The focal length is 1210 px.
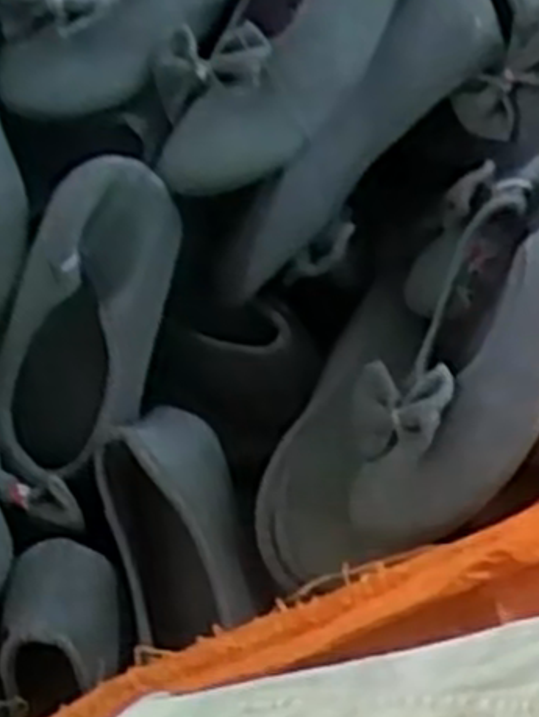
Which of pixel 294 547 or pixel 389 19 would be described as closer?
pixel 294 547

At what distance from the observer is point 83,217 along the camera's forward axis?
0.67 m

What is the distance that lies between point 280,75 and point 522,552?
30.9 cm

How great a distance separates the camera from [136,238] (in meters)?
0.68

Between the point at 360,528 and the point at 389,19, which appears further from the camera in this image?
the point at 389,19

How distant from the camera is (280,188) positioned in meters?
0.70

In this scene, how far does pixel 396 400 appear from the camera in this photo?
0.61 metres

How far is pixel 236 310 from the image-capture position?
0.75 m

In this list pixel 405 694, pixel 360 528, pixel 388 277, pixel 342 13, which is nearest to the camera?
pixel 405 694

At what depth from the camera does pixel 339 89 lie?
70.6 cm

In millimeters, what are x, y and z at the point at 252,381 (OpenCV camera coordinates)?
(-10, 15, 753)

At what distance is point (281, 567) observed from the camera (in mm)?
647

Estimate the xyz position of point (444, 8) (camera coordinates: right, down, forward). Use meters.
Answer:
(0.105, -0.208, 0.743)

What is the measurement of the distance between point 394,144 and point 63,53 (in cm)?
20.1

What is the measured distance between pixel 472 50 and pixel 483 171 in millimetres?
97

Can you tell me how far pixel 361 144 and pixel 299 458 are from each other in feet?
0.62

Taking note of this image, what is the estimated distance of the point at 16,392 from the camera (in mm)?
692

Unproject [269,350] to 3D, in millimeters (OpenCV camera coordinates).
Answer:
(0, -4, 745)

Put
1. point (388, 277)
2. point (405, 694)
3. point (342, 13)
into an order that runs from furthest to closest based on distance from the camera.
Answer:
1. point (388, 277)
2. point (342, 13)
3. point (405, 694)

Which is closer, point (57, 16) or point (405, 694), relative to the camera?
point (405, 694)

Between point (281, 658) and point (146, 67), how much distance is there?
36.6cm

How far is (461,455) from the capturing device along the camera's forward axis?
0.58 meters

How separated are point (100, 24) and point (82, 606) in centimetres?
33.3
